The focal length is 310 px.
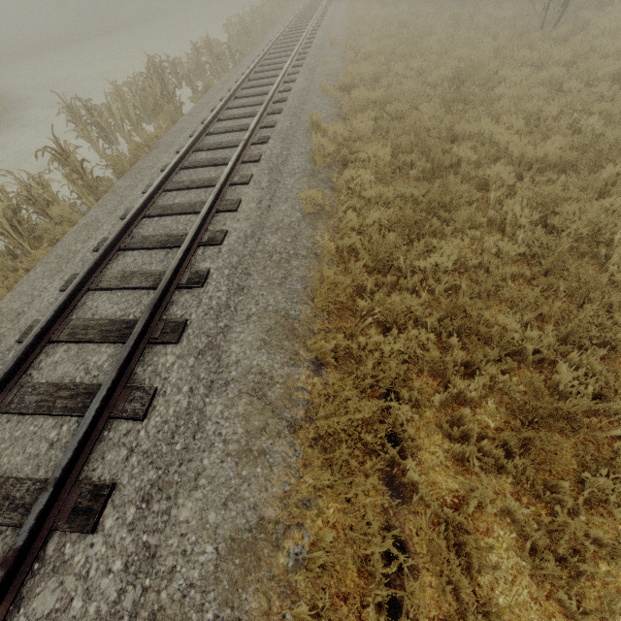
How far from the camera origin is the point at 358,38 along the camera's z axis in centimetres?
1455

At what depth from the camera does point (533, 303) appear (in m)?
4.13

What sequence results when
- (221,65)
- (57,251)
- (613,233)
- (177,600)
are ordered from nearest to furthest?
(177,600)
(613,233)
(57,251)
(221,65)

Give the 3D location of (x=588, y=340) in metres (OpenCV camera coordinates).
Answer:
(3.31, 0.35, 3.70)

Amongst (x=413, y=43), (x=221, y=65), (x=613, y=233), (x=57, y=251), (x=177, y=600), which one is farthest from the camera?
(x=221, y=65)

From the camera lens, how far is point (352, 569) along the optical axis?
2824mm

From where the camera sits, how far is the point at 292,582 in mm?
2625

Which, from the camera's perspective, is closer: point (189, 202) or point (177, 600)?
point (177, 600)

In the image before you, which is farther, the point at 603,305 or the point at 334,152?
the point at 334,152

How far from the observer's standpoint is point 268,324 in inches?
164

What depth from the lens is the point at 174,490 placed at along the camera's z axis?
2.99m

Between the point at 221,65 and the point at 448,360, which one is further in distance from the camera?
the point at 221,65

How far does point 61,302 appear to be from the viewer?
4.51 m

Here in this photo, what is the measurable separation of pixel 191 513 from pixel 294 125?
29.5 feet

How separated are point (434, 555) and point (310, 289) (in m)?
3.28

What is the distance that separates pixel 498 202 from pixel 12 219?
983cm

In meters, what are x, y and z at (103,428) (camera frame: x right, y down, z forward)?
(-2.21, 1.26, 3.31)

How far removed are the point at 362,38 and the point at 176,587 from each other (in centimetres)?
2037

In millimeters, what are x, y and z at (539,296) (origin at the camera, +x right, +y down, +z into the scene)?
(2972, -183, 4039)

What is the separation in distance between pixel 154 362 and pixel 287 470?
209 cm

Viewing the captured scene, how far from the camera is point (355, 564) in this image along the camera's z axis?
280 cm

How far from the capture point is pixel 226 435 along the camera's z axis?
10.8 ft
